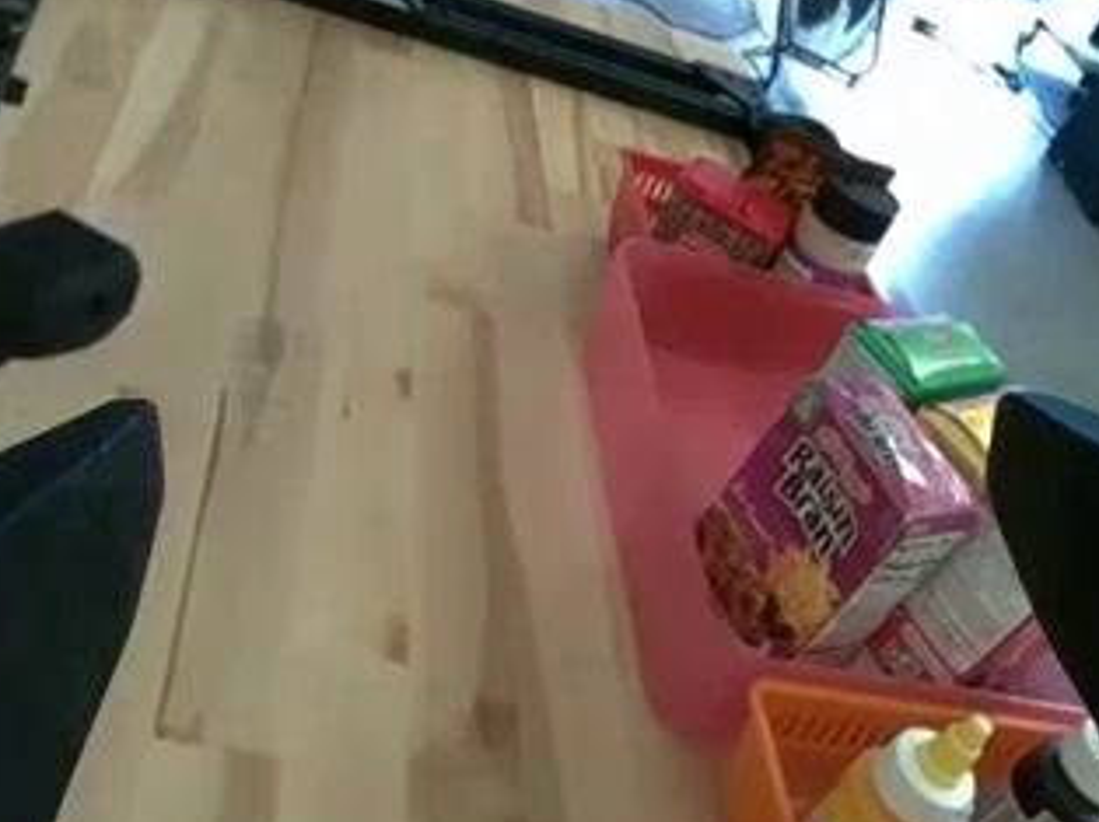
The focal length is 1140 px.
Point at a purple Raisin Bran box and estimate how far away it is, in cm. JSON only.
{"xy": [841, 512], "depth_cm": 43.4}
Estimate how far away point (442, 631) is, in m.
0.447
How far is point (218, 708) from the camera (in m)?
0.389
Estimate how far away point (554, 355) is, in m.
0.612
